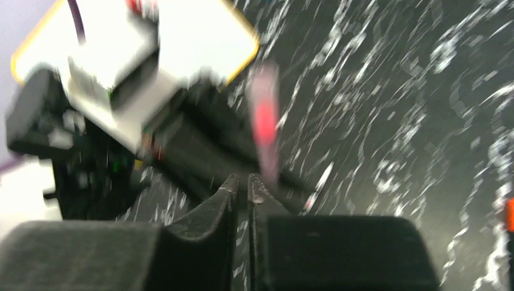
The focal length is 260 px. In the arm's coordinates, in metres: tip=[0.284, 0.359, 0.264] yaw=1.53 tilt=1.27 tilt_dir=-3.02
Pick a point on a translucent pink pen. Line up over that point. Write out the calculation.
Translucent pink pen: at (268, 112)
Going straight down, the gripper lands at: (334, 218)
Error right in the picture ≈ 0.025 m, ignoring height (the point only appears left of the landing spot because of the viewpoint)
Error up in the picture ≈ 0.028 m
Picture right, in the arm's axes = (cos(yaw), sin(yaw)) = (cos(1.53), sin(1.53)) = (0.041, 0.999)
Picture up, in the arm's axes = (-sin(yaw), cos(yaw)) = (-0.999, 0.041)
Move = error right × picture right + error up × picture up = 0.025 × (0.041, 0.999) + 0.028 × (-0.999, 0.041) = (-0.027, 0.026) m
Goal = tip + move = (0.284, 0.359) + (-0.027, 0.026) = (0.257, 0.385) m
Length of the move = √((-0.027)² + 0.026²) = 0.037 m
Lined up to begin with (within 0.02 m)? 0.037 ≥ 0.02, so no
